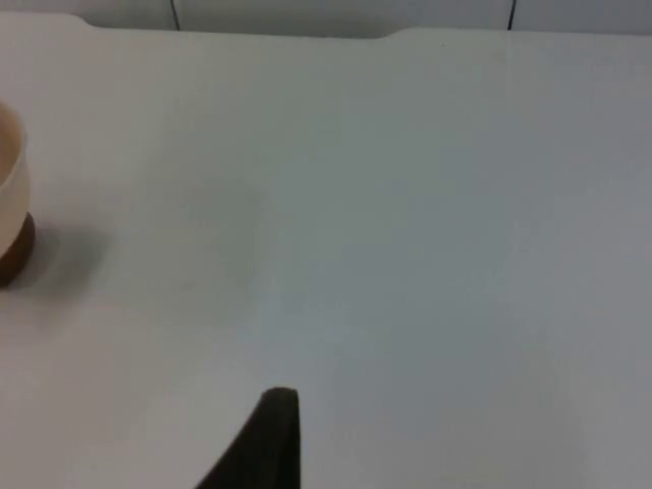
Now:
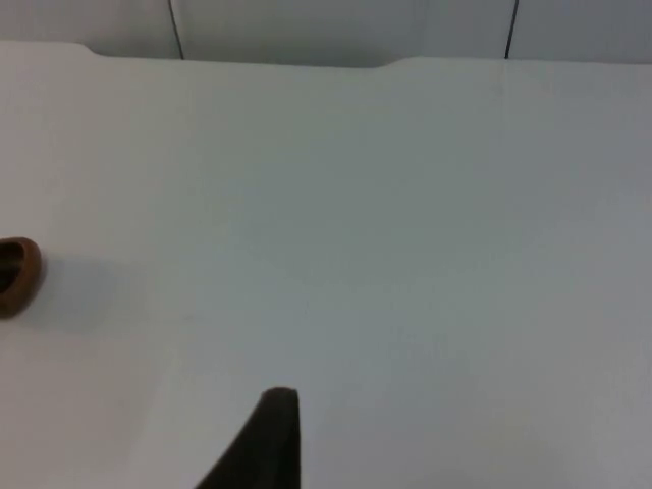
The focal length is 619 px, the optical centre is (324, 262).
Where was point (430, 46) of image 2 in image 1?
[432, 16]
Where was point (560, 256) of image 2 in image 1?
[565, 226]
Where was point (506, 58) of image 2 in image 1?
[509, 29]
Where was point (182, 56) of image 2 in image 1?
[179, 28]
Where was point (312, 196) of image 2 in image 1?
[311, 167]
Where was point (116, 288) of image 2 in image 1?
[112, 259]
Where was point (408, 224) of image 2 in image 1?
[409, 195]
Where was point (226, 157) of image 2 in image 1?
[224, 128]
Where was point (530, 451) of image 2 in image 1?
[533, 420]
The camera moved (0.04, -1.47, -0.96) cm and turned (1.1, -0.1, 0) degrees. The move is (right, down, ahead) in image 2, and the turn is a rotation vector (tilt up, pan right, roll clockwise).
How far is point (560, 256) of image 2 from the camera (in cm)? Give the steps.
In image 1: (565, 226)
Lens distortion: small
Without the rotation = (565, 226) rotated by (-1.1, 0.1, 0) degrees = (566, 238)
Parallax in y = 238 - 256 = -18 px
Pixels from centre = 238 - 262 = -24 px
Depth = (focal length · move down - pixels from centre · move ahead) / parallax = (619 · (-1.47) - (-24) · (-0.96)) / (-18) = (-909.93 - 23.04) / (-18) = -932.97 / (-18) = 51.8 cm
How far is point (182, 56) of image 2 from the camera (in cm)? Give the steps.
In image 1: (179, 28)
Lens distortion: small
Without the rotation = (179, 28) rotated by (-1.1, 0.1, 0) degrees = (181, 42)
Parallax in y = 42 - 56 = -14 px
Pixels from centre = 42 - 262 = -220 px
Depth = (focal length · move down - pixels from centre · move ahead) / parallax = (619 · (-1.47) - (-220) · (-0.96)) / (-14) = (-909.93 - 211.2) / (-14) = -1121.13 / (-14) = 80.1 cm
